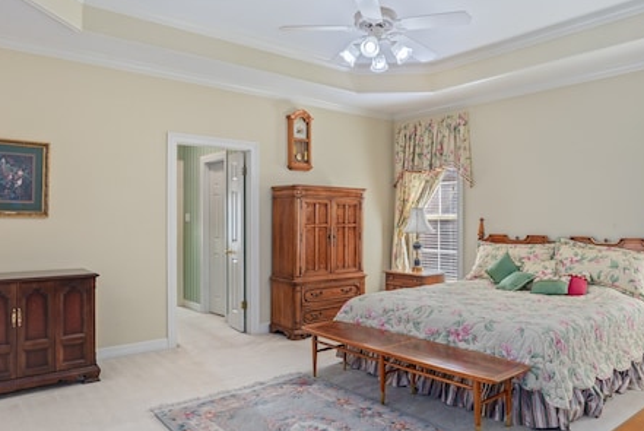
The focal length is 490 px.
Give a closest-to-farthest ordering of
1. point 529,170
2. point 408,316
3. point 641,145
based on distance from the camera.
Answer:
point 408,316 → point 641,145 → point 529,170

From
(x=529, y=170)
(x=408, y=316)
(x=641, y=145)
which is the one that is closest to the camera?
(x=408, y=316)

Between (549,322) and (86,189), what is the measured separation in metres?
4.08

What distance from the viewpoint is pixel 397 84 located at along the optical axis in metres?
5.80

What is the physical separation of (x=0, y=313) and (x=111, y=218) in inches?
51.6

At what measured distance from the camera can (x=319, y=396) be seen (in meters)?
3.62

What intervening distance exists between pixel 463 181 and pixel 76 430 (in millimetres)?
4766

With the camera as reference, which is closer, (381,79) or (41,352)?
(41,352)

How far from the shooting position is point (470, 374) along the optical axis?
8.95ft

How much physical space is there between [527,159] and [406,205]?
1.85 metres

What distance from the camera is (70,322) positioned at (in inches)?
160

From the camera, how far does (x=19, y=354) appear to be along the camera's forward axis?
3855 mm

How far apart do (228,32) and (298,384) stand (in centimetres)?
329

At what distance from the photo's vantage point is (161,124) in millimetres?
5144

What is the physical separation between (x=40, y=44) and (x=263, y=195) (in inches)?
99.5

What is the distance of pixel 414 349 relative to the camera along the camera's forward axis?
3.30m

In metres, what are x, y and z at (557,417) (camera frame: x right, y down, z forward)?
(1.47, 1.26, 2.93)

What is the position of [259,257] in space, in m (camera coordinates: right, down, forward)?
(-0.72, 0.50, 5.82)

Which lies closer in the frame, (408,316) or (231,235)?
(408,316)

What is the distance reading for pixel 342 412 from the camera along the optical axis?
10.8 feet

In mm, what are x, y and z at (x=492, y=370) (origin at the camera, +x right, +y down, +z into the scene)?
(1015, 918, 2814)

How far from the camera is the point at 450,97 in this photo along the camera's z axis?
19.3ft

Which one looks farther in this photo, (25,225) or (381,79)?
(381,79)
